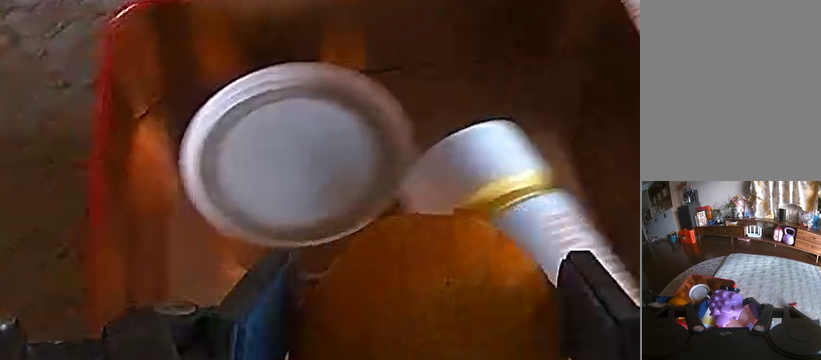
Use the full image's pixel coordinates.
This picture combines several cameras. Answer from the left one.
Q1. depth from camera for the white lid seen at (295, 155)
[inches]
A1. 10.9 inches

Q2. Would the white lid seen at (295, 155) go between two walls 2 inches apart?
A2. no

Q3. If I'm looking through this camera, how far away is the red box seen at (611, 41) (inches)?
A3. 11.7 inches

